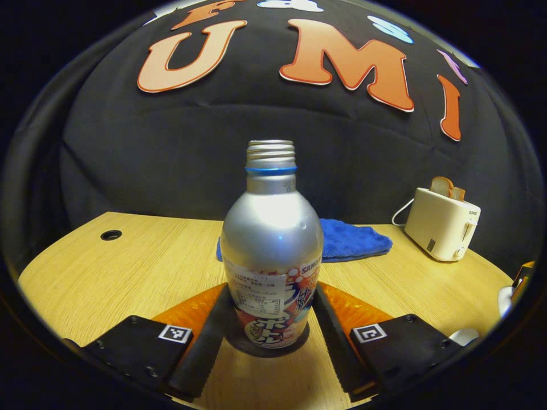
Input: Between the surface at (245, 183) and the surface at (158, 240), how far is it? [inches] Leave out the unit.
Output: 9.1
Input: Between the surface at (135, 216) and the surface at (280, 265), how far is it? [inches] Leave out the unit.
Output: 19.1
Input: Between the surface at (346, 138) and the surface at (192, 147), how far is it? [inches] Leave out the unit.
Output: 13.4
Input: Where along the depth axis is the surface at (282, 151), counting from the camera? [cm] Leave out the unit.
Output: 8.8
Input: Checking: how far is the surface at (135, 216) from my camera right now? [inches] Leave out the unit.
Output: 15.3
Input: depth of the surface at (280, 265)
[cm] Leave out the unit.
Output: 8.3
